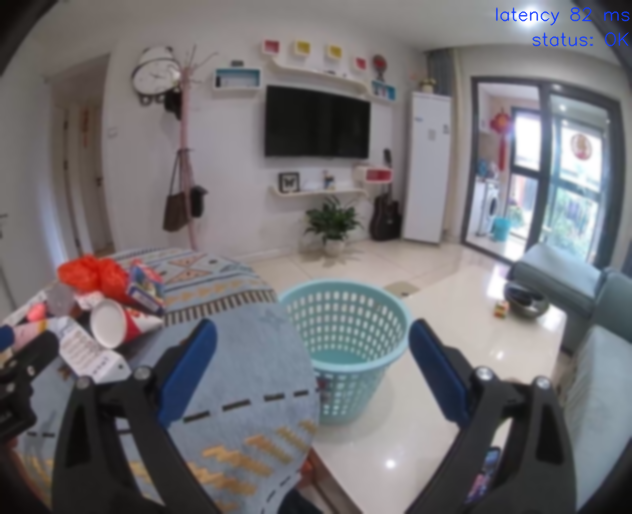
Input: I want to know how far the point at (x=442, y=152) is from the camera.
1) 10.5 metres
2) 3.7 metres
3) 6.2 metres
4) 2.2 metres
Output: 4
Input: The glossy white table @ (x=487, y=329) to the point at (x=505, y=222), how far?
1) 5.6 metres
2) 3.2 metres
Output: 2
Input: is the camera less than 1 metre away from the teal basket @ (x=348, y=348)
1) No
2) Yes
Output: 2
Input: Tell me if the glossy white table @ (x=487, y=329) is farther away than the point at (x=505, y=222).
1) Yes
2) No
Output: 2
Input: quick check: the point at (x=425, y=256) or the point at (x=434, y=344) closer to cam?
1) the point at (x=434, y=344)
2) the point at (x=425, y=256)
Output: 1
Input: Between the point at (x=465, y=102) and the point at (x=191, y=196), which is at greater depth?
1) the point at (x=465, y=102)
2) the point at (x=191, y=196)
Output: 1
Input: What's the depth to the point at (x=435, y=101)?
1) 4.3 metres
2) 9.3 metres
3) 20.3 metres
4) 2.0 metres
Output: 4
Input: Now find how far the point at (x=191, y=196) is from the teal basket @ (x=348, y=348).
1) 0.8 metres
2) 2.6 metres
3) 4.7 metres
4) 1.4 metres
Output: 4
